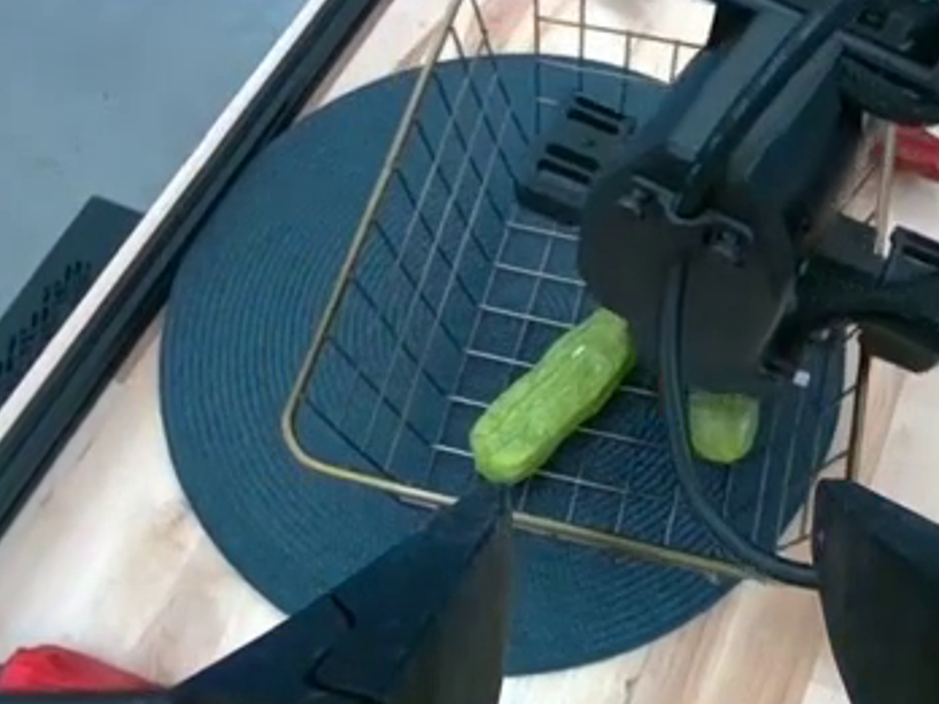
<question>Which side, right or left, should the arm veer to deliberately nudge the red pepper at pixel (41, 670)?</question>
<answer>left</answer>
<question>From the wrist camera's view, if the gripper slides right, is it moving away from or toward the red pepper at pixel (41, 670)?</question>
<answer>away from</answer>
